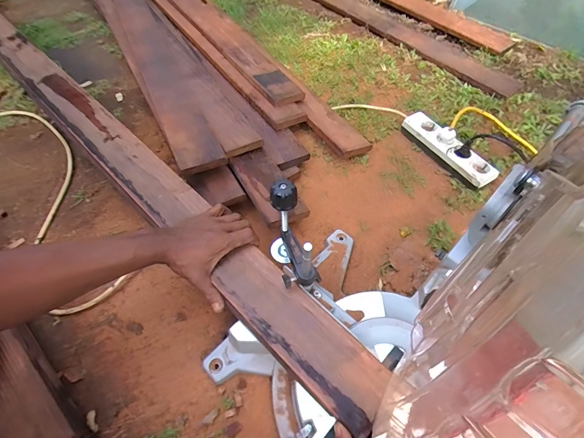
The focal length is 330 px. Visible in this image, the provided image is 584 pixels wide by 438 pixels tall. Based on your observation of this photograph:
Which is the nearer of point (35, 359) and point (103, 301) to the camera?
point (35, 359)

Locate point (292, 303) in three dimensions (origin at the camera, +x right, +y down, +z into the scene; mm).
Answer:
(0, 120, 470)

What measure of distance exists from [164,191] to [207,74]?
1.322 ft

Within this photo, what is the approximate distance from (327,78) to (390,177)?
1.309 feet

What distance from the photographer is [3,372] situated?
1.480ft

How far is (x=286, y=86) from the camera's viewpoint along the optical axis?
82.1cm

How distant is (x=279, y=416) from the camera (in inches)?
18.26

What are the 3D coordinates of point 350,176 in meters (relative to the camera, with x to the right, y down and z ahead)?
(0.135, -0.099, 0.763)

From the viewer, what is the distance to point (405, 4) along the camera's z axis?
3.967 feet

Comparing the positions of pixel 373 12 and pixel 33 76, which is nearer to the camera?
pixel 33 76

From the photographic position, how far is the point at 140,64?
851mm

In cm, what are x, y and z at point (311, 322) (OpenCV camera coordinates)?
(2.6, 14.3, 45.4)

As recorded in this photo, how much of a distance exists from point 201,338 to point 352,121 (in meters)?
0.63

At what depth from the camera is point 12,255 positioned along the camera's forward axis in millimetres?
359

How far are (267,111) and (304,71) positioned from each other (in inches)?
10.78

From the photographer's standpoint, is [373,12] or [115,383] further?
[373,12]

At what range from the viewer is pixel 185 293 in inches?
23.19

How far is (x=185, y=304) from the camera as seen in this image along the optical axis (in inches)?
22.71

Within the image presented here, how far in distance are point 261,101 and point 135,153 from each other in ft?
1.08

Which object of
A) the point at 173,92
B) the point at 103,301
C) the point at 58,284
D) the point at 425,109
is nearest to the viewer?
the point at 58,284

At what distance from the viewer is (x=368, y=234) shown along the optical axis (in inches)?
26.58

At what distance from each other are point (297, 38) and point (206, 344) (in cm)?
100.4

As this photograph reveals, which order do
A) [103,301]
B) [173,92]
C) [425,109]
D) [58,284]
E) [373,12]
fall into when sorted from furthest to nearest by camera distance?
[373,12]
[425,109]
[173,92]
[103,301]
[58,284]
